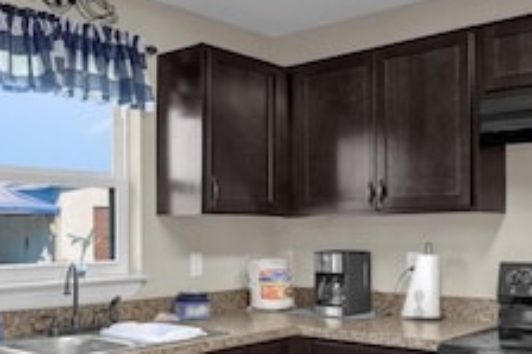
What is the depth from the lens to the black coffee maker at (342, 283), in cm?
357.4
